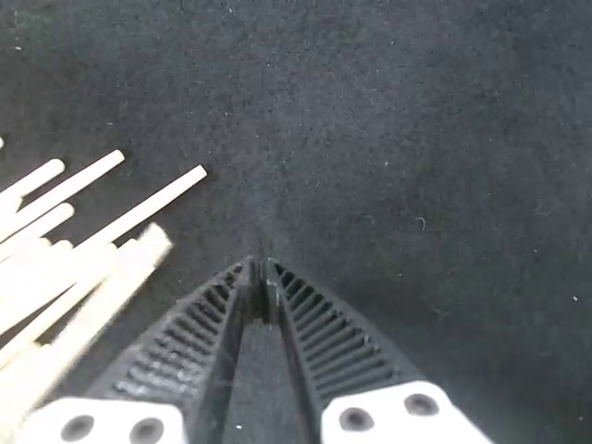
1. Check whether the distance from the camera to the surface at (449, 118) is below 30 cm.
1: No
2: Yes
2
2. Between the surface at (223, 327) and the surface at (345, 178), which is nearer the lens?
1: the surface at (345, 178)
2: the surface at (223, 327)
2
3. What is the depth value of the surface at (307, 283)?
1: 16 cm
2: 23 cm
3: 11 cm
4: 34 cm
3
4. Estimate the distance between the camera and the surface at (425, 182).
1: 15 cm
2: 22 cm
1
